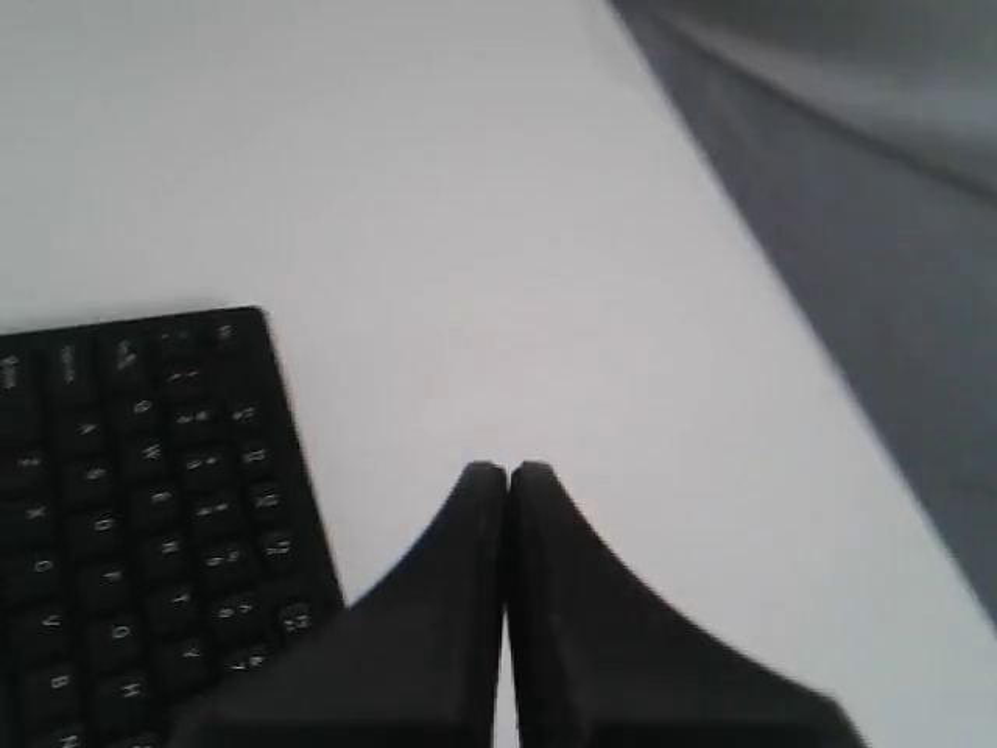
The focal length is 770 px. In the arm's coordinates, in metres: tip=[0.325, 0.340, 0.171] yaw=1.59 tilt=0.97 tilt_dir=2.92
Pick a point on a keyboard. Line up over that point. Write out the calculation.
Keyboard: at (139, 501)
Going straight down, the gripper lands at: (300, 722)
Offset right in the image ~ -0.071 m
Offset up in the image ~ 0.067 m
Image right, in the arm's axes = (cos(yaw), sin(yaw)) = (cos(1.59), sin(1.59)) = (-0.019, 1.000)
Image up, in the arm's axes = (-sin(yaw), cos(yaw)) = (-1.000, -0.019)
Move = offset right * image right + offset up * image up = -0.071 * (-0.019, 1.000) + 0.067 * (-1.000, -0.019) = (-0.066, -0.072) m
Goal = tip + move = (0.325, 0.340) + (-0.066, -0.072) = (0.259, 0.268) m
Length of the move = sqrt((-0.066)**2 + (-0.072)**2) = 0.098 m
Lined up to begin with (within 0.02 m)? 0.098 >= 0.02, so no
